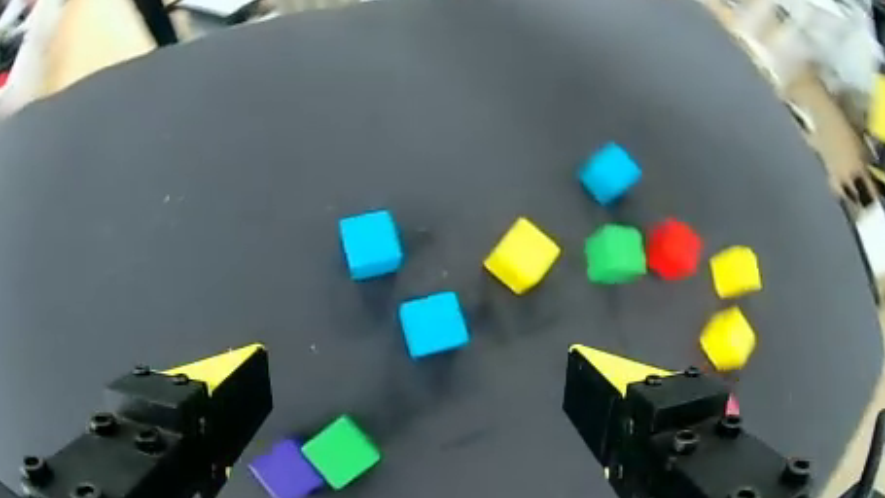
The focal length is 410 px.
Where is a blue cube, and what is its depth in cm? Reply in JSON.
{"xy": [370, 236], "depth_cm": 23.6}
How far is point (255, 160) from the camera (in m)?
0.28
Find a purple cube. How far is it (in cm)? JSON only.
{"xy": [288, 475], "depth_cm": 17.0}
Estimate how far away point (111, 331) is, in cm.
20.6
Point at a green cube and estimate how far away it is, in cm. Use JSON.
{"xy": [339, 450], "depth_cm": 18.2}
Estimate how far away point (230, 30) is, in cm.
32.9
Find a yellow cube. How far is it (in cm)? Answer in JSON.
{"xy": [526, 251], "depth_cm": 24.7}
